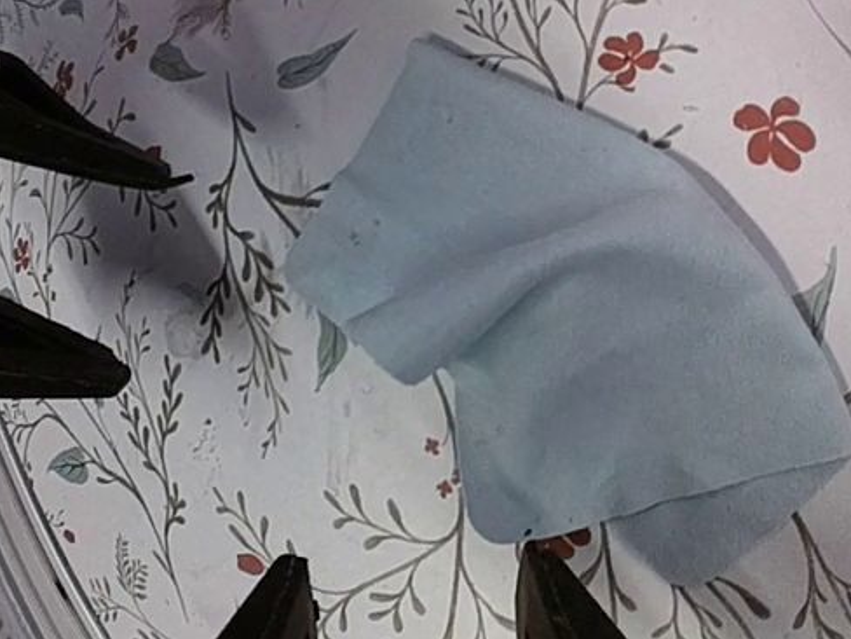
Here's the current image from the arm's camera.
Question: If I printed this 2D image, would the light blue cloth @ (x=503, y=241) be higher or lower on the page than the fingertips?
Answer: higher

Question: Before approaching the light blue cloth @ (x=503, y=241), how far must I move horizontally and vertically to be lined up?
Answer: right 0.020 metres; up 0.039 metres

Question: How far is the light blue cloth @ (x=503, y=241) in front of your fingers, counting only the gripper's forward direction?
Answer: 0.057 metres

